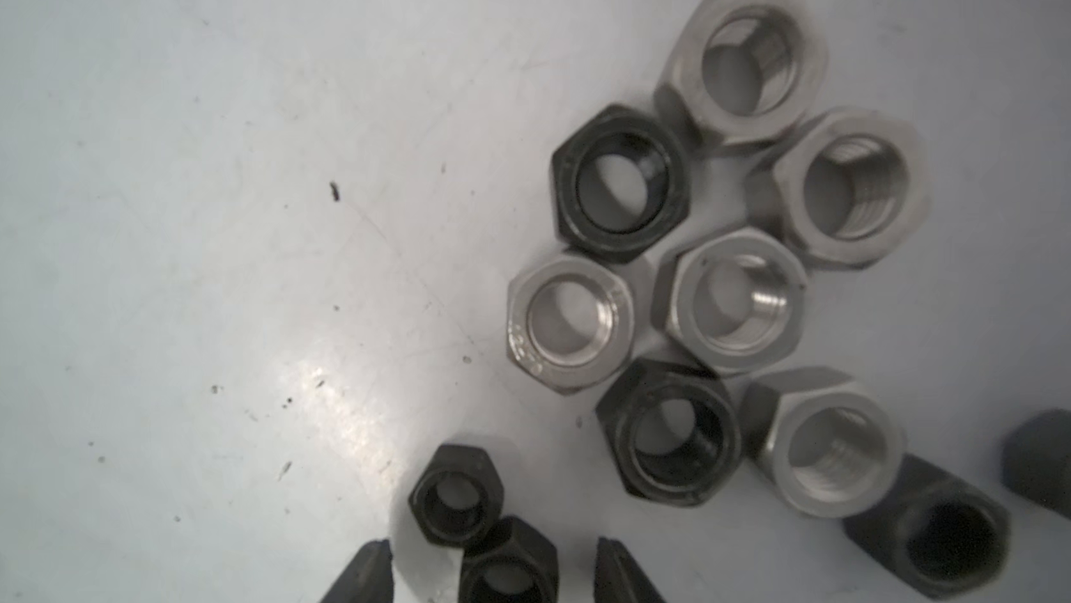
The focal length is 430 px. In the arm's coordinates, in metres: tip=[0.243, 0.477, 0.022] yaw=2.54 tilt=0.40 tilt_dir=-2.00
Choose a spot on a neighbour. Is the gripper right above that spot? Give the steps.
Neighbour: pixel (455, 493)
Going straight down, the gripper lands at: (501, 565)
Offset right in the picture ≈ -0.010 m
Offset up in the picture ≈ 0.015 m
Picture right, in the arm's axes = (cos(yaw), sin(yaw)) = (cos(2.54), sin(2.54)) = (-0.824, 0.566)
Picture up, in the arm's axes = (-sin(yaw), cos(yaw)) = (-0.566, -0.824)
Move = offset right × picture right + offset up × picture up = -0.010 × (-0.824, 0.566) + 0.015 × (-0.566, -0.824) = (0.000, -0.018) m
Target = tip + move = (0.243, 0.477) + (0.000, -0.018) = (0.243, 0.459) m
Length of the move = √(0.000² + (-0.018)²) = 0.018 m
Lined up (within 0.02 m)? 0.018 < 0.02, so yes
